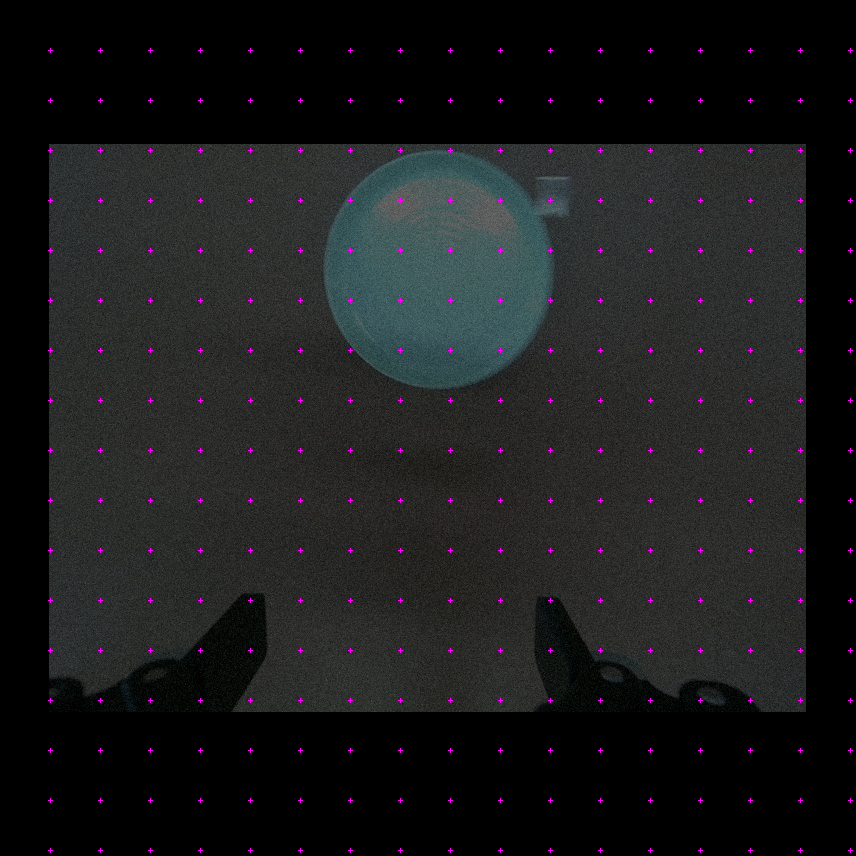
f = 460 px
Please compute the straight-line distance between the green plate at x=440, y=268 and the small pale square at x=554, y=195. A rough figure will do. About 11 centimeters
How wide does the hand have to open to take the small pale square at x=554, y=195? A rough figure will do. About 3 centimeters
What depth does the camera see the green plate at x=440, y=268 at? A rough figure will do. About 38 centimeters
